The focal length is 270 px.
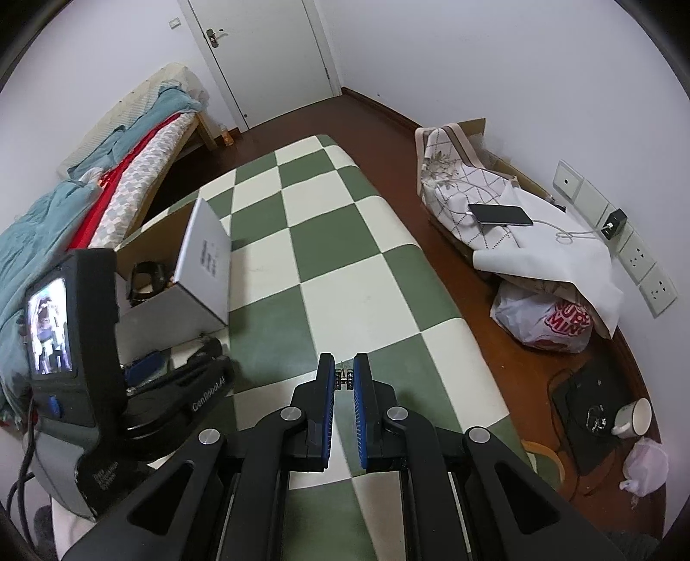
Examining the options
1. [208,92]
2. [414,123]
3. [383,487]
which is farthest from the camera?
[208,92]

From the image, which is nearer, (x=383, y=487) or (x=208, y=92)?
(x=383, y=487)

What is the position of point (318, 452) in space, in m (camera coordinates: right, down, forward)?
(-0.007, 0.045, 0.066)

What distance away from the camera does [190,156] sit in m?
1.86

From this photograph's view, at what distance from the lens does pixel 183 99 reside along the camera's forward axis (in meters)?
1.25

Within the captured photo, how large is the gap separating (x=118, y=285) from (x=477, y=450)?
0.40 metres

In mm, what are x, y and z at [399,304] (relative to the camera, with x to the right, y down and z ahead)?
(43, 9, 199)

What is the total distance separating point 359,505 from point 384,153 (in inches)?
51.75

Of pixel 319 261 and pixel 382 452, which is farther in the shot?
pixel 319 261

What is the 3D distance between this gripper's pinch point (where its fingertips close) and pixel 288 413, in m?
0.05

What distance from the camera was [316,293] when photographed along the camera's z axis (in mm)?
222

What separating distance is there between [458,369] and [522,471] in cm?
11.8

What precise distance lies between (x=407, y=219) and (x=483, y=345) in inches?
19.54

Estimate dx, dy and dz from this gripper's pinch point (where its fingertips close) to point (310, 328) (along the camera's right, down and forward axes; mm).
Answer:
(-27, -9, 77)

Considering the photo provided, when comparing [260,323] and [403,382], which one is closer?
[403,382]

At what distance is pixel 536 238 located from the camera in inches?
17.63

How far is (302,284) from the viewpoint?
23.2 cm

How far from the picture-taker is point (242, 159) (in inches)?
59.82

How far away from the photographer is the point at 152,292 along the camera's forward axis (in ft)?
0.81

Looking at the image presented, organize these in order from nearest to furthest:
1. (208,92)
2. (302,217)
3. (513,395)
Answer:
(302,217) → (513,395) → (208,92)

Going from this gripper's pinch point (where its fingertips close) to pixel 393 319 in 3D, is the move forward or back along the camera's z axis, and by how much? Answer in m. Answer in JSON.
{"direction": "forward", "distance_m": 0.065}

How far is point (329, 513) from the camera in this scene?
12.8cm

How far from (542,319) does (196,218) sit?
0.62 meters

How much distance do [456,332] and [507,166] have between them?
0.72 meters

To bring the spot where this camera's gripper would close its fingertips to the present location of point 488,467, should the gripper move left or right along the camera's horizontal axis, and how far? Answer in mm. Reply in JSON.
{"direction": "right", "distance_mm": 38}

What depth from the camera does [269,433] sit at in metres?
0.07

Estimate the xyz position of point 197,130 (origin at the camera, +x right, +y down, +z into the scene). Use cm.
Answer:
(-119.7, -133.7, 163.4)
